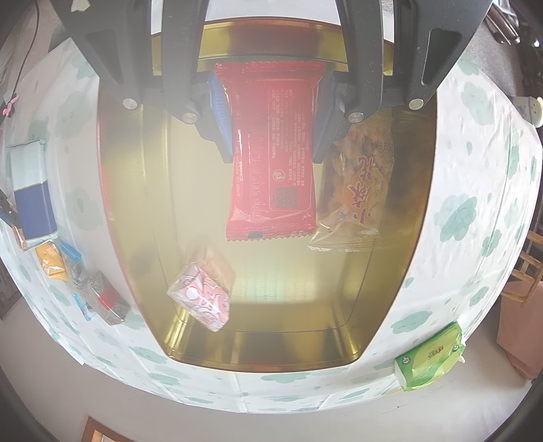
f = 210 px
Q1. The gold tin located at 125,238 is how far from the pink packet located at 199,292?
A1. roughly 0.063 meters

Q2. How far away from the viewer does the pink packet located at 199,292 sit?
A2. roughly 0.134 meters

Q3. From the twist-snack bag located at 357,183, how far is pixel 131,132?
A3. roughly 0.145 meters

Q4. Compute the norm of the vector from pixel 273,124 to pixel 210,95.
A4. roughly 0.045 meters

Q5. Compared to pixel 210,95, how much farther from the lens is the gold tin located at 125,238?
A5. roughly 0.038 meters

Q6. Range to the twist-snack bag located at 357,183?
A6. roughly 0.114 meters

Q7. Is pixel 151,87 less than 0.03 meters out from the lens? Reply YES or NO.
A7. NO

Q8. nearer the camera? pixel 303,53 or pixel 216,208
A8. pixel 303,53

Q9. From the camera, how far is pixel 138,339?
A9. roughly 0.208 meters

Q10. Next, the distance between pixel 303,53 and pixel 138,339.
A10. roughly 0.367 meters

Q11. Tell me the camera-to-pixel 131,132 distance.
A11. roughly 0.106 meters

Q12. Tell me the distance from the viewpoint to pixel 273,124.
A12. roughly 0.106 meters

